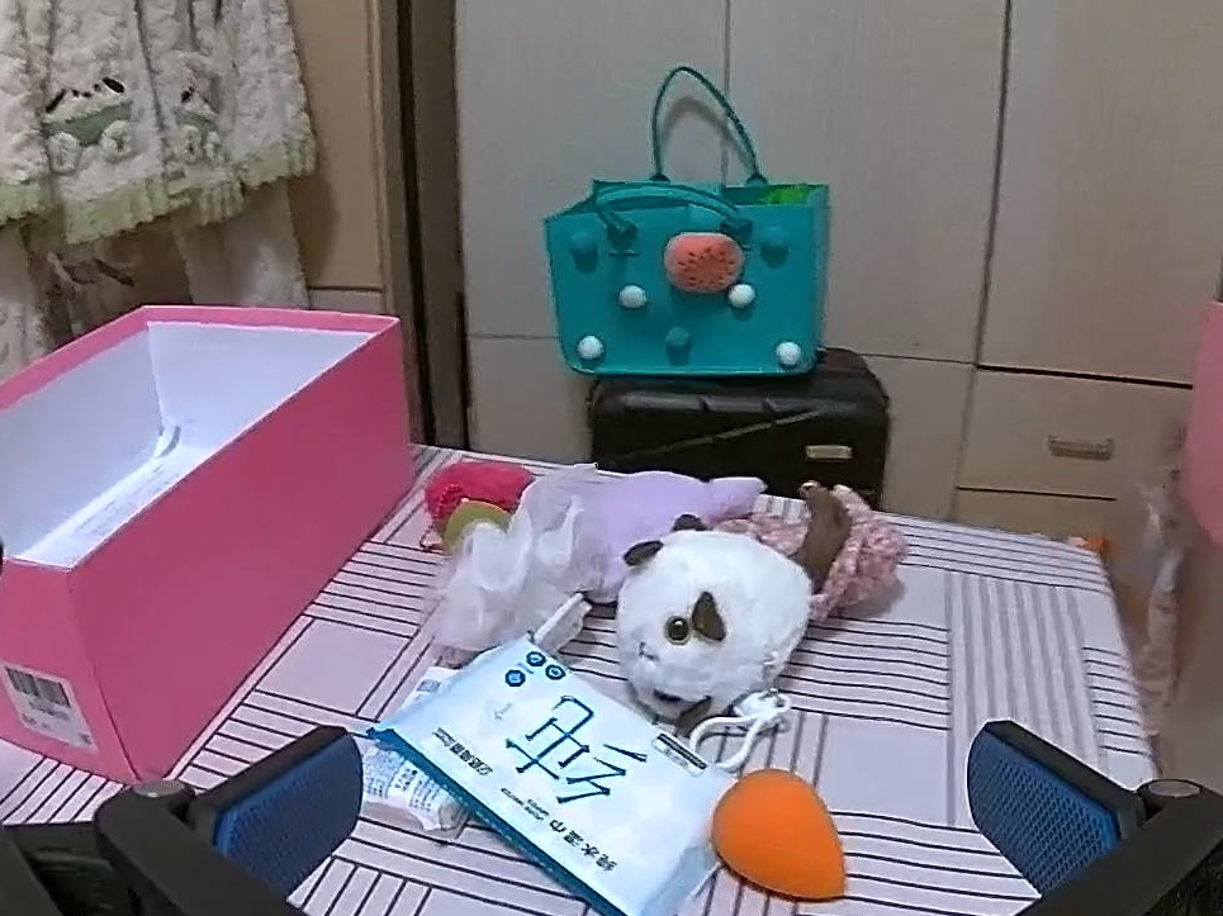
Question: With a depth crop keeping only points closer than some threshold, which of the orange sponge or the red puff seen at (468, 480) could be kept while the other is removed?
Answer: the orange sponge

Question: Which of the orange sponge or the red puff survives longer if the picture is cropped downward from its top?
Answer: the orange sponge

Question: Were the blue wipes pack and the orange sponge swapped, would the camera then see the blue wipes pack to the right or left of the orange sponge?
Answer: right

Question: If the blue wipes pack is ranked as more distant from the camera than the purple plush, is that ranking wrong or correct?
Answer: wrong

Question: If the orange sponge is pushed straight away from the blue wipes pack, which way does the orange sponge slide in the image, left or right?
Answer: right

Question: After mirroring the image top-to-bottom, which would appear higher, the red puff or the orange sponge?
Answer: the orange sponge

